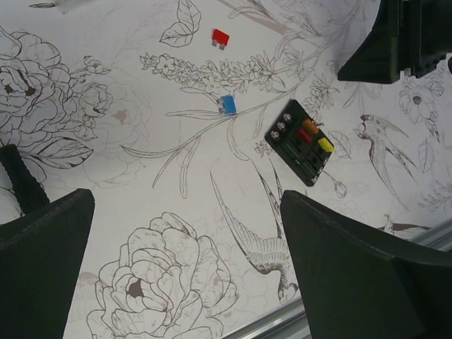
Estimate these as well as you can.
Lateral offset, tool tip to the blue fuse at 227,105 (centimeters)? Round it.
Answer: Maybe 5 cm to the right.
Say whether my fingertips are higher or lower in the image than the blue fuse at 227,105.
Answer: In the image, the fingertips appear lower than the blue fuse at 227,105.
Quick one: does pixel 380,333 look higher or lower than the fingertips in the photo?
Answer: In the photo, pixel 380,333 appears lower than the fingertips.
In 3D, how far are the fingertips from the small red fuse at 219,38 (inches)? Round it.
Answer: My estimate: 10 in.
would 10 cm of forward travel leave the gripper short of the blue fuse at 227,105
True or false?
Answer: true
